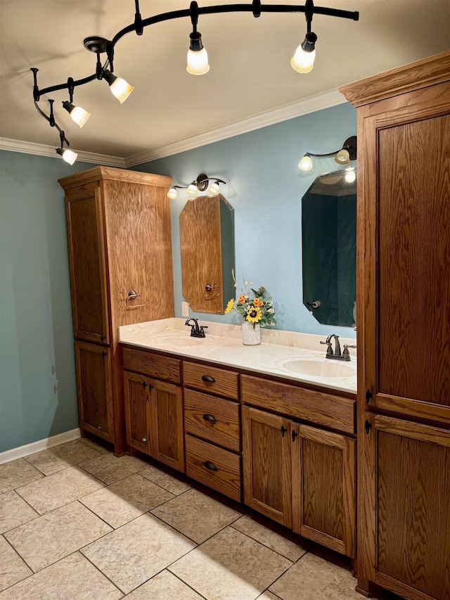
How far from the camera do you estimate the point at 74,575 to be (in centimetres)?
207

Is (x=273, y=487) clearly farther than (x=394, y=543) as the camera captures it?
Yes

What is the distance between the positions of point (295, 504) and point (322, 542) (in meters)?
0.20

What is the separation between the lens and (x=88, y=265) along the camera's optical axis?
335 centimetres

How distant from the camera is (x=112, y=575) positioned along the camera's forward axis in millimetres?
2059

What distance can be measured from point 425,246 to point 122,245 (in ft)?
7.33

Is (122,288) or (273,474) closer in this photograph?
(273,474)

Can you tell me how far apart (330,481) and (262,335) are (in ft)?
3.70

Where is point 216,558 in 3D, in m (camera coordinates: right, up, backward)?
(-0.04, -1.27, -2.14)

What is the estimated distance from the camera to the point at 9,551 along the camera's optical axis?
2.26 m

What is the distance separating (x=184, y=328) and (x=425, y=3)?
261 centimetres

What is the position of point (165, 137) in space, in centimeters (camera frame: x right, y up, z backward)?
(-44, 121, -324)

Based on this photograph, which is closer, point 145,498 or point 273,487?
point 273,487

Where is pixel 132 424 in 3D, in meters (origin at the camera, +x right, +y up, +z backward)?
(-0.69, -0.92, -3.23)

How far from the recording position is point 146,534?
2338 mm

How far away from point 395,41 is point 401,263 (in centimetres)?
100

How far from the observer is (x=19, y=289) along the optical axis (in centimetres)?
332

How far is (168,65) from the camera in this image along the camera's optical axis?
203 centimetres

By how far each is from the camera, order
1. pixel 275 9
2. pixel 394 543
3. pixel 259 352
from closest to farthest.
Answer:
1. pixel 275 9
2. pixel 394 543
3. pixel 259 352

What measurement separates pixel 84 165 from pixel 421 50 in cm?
268

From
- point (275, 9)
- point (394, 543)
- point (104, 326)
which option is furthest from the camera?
point (104, 326)

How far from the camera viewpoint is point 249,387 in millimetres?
2324

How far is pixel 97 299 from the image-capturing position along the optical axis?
3.31 metres
